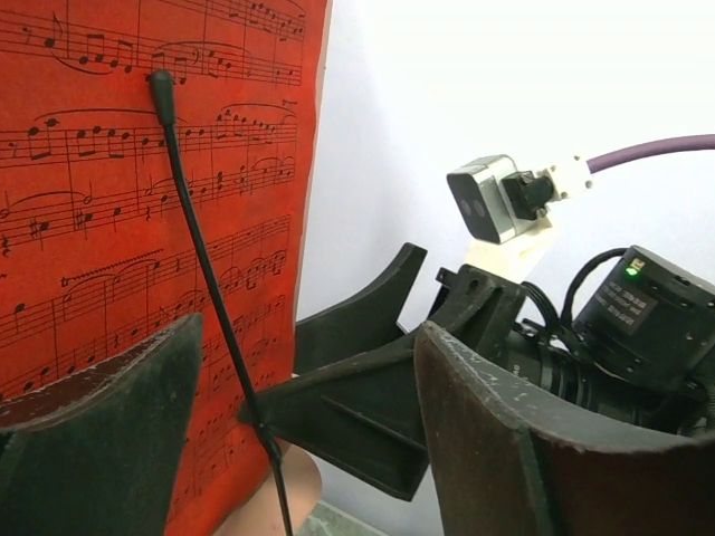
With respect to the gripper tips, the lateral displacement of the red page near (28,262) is 6.0 cm to the left.
